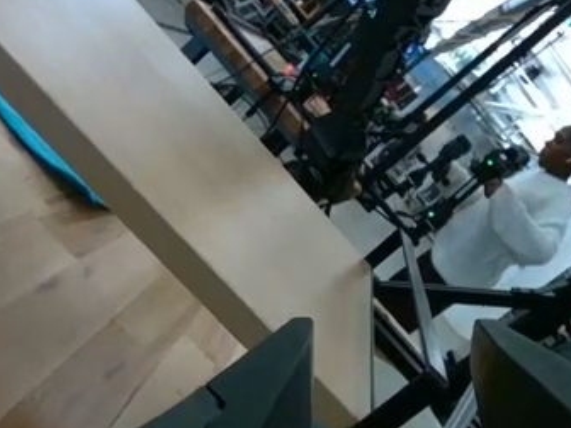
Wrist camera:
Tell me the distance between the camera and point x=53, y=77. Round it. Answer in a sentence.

Point x=53, y=77 appears at a camera distance of 20 cm.

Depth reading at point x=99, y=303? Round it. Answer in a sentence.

The camera's distance to point x=99, y=303 comes out to 38 cm.

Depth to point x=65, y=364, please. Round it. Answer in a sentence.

The z-distance from the camera to point x=65, y=364 is 32 cm.

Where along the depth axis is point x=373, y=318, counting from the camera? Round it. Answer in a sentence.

Seen from the camera, point x=373, y=318 lies at a depth of 30 cm.

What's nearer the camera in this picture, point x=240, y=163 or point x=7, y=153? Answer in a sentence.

Depth-wise, of point x=240, y=163 and point x=7, y=153, the nearer is point x=240, y=163.

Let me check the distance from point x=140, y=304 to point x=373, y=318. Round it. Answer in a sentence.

Measured in 3D, the distance from point x=140, y=304 to point x=373, y=318 is 19 cm.

